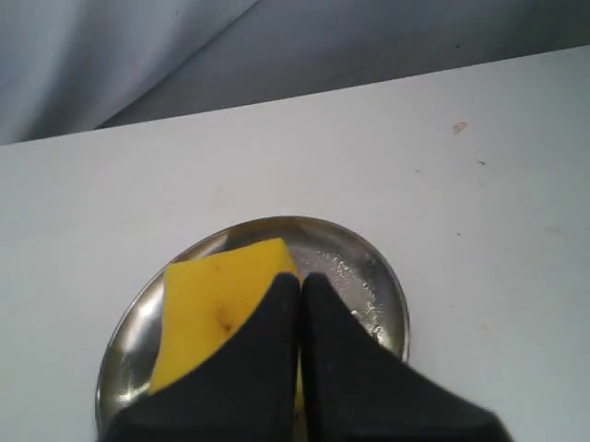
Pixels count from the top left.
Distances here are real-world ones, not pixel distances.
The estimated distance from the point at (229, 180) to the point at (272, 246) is 21 centimetres.
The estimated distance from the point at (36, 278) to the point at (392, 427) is 58 centimetres.
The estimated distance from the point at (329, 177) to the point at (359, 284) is 16 centimetres.
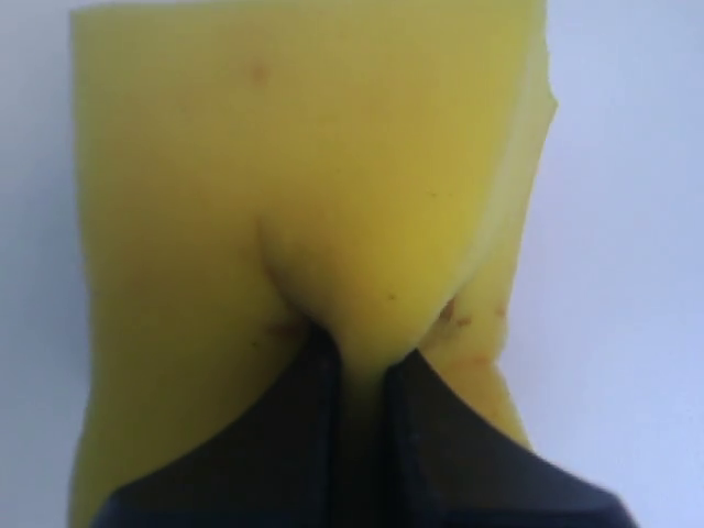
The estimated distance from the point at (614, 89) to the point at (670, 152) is 3 centimetres.
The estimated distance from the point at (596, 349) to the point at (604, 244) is 3 centimetres.
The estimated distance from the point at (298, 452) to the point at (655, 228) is 15 centimetres.
